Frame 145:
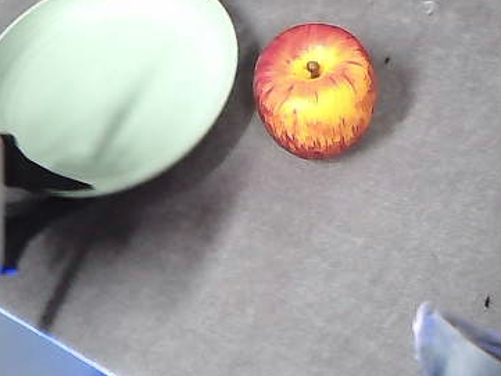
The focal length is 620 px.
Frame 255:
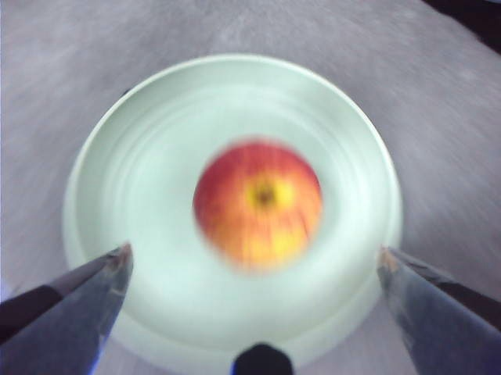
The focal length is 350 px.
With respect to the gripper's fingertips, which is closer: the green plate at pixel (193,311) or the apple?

The apple.

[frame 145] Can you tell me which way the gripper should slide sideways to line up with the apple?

Right.

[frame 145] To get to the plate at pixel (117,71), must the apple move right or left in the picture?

Left.

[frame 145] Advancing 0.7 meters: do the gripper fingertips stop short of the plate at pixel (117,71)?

No.

